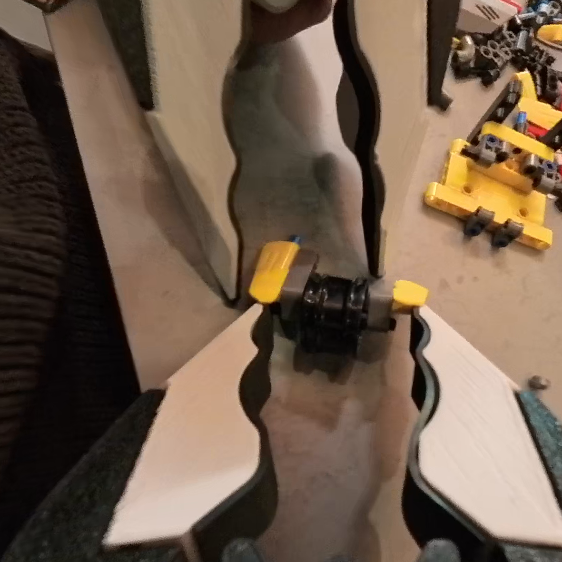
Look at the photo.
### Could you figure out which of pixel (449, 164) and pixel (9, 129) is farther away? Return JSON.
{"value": "pixel (449, 164)"}

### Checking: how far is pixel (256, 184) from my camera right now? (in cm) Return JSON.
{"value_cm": 18.3}

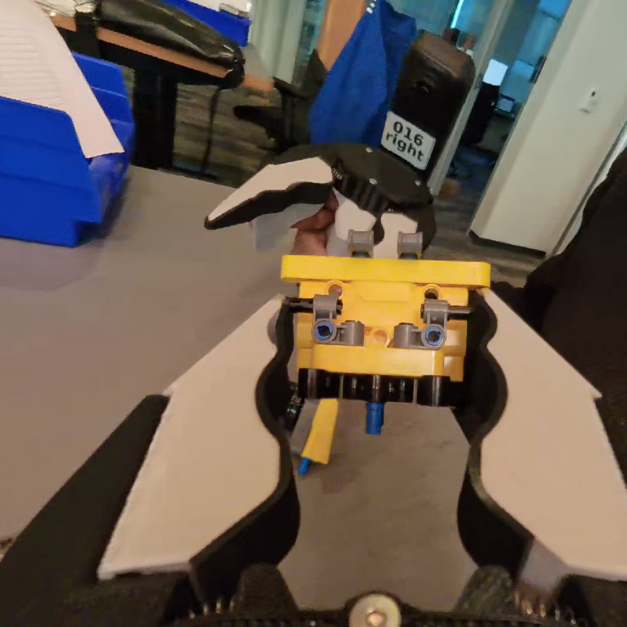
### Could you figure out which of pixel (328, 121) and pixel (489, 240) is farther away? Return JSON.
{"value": "pixel (489, 240)"}

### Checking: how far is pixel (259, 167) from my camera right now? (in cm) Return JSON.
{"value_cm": 306.6}

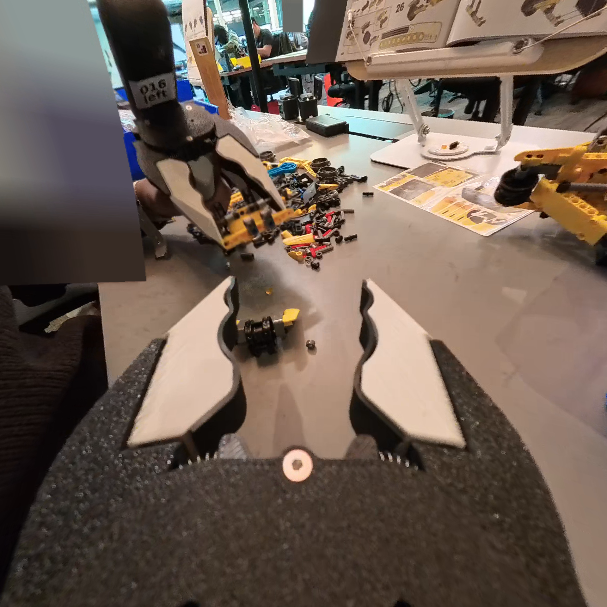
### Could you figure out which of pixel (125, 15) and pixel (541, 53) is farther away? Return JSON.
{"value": "pixel (541, 53)"}

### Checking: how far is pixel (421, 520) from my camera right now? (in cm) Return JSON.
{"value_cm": 4.5}

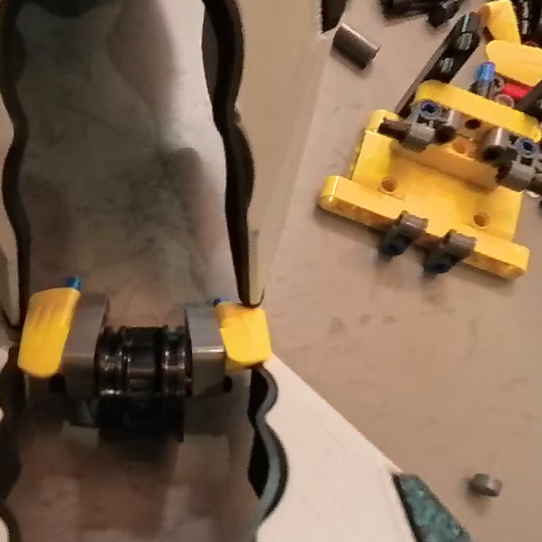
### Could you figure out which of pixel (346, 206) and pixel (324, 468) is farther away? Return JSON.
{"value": "pixel (346, 206)"}

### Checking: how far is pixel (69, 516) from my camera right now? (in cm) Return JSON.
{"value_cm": 12.4}

